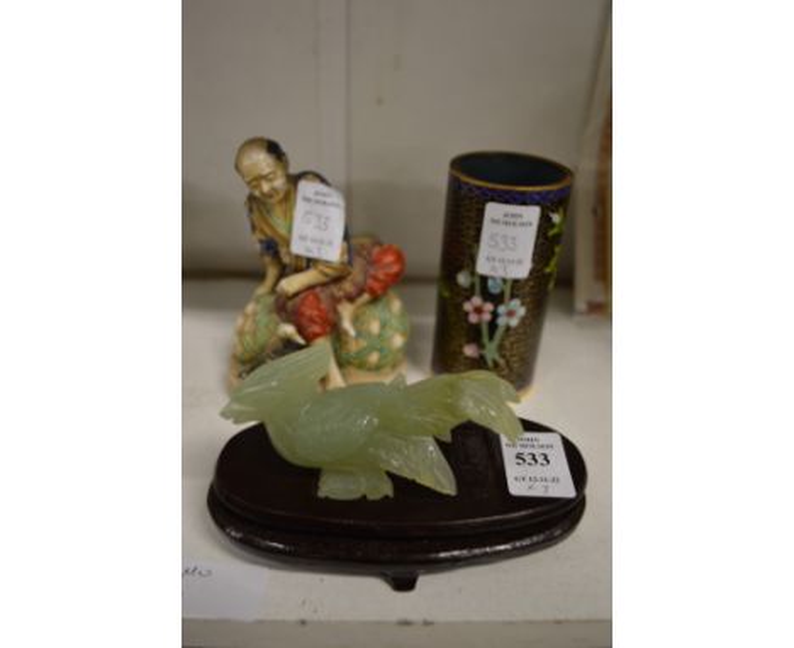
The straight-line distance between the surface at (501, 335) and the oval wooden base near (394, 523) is 0.135 m.
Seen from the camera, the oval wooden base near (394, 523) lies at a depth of 0.454 m.
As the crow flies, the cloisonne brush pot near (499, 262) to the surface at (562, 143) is 0.132 m.
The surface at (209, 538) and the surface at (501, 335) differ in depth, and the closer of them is the surface at (209, 538).
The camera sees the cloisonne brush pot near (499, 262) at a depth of 0.535 m.
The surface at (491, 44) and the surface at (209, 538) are 0.299 m apart.
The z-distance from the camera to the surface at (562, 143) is 0.635 m.
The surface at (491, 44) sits 0.597 m from the camera.
